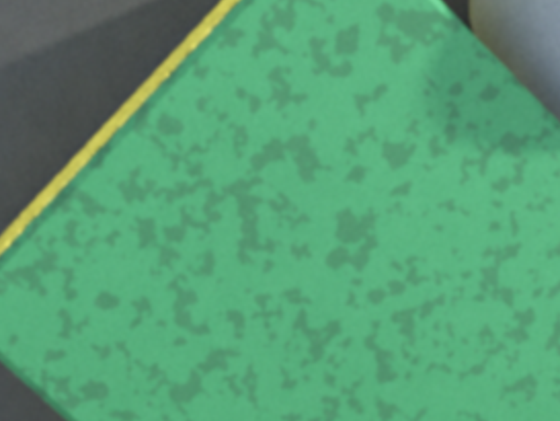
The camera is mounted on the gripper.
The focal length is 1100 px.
What's the z-distance of the sponge at (378, 298) from the camera? (in cm) 12.8
How far does the sponge at (378, 298) sit from the spot at (238, 142)? (in cm) 2.4
How far away from the viewer does the spot at (165, 17) sit? (in cm) 15.1
From where this photo was taken, how far away is the spot at (72, 241)? (in cm) 12.0
